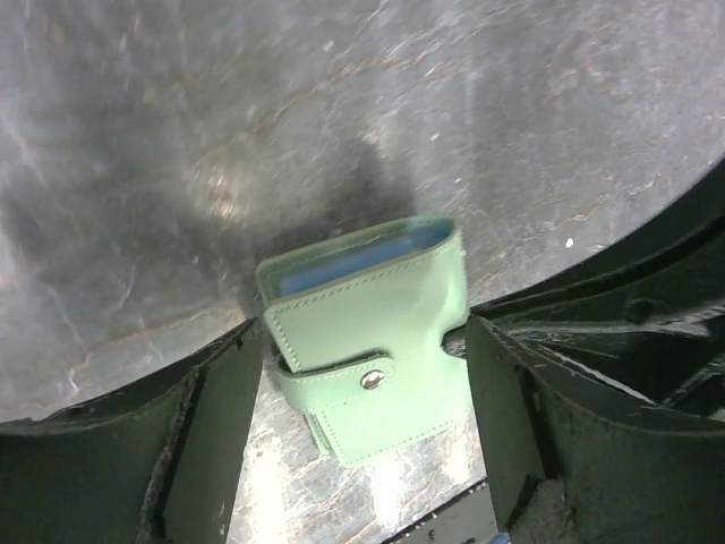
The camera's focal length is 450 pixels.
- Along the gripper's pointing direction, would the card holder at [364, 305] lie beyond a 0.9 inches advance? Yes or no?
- no
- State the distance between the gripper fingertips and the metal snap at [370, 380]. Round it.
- Estimated at 0.04 meters.
